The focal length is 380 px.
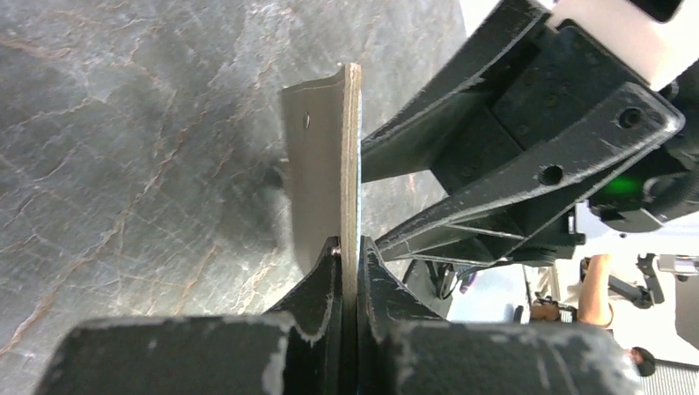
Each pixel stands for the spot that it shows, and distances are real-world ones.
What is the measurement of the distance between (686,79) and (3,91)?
29.5 centimetres

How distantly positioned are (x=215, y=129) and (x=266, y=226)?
6.6 cm

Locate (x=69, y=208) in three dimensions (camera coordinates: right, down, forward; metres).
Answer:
(-0.111, 0.004, 0.152)

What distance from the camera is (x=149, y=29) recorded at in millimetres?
180

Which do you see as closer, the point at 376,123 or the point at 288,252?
the point at 288,252

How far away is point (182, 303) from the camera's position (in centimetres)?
19.0

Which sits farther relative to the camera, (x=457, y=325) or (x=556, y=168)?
(x=556, y=168)

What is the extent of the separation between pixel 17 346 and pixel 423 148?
184mm

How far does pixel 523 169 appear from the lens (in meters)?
0.151

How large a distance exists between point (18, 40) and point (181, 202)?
8.8cm

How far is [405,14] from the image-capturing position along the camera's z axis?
16.45 inches

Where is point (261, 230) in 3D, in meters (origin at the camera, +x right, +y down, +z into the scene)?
(-0.054, 0.020, 0.234)

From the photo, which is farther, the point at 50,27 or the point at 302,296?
the point at 50,27

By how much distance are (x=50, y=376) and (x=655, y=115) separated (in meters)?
0.175

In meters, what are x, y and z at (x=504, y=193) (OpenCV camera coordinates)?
(0.062, -0.002, 0.151)

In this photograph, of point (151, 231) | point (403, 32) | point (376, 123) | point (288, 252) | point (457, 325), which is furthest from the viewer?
point (403, 32)

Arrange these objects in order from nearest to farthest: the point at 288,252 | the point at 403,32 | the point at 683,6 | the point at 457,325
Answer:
the point at 457,325
the point at 683,6
the point at 288,252
the point at 403,32

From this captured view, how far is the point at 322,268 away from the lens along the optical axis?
0.107 meters

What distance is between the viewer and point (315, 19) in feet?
0.936

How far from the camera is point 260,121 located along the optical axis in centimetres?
23.7

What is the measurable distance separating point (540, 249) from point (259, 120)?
0.340 meters

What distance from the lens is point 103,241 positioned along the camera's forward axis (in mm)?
162

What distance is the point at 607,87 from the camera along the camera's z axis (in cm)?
15.1
